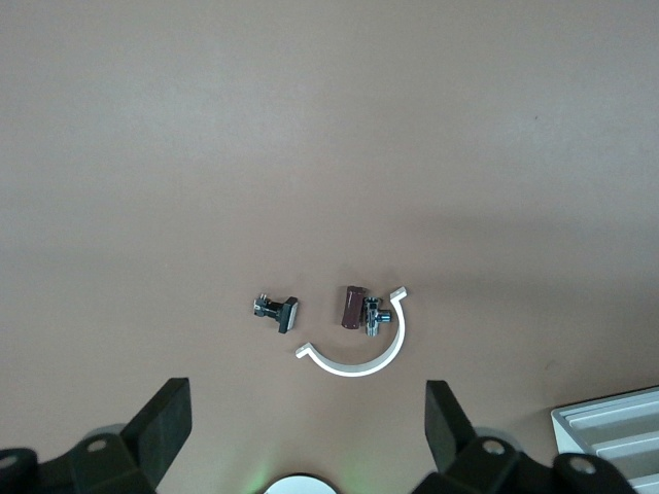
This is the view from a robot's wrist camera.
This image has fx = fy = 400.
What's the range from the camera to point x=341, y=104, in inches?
22.0 in
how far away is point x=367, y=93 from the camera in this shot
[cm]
55.4 cm
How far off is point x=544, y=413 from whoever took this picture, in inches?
25.9 in
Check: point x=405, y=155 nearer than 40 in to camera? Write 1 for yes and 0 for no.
1
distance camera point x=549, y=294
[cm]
61.2 cm
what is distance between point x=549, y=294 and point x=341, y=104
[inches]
16.8 in
